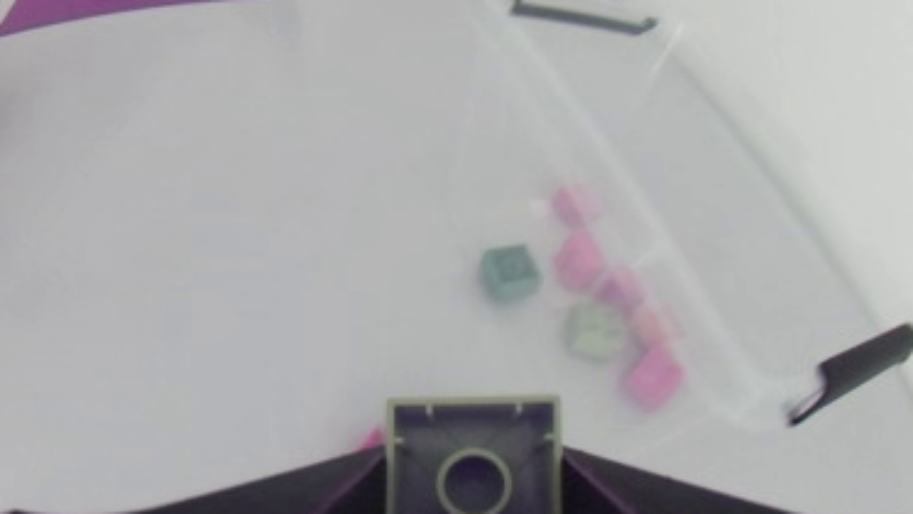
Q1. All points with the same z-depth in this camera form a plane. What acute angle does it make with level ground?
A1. 42°

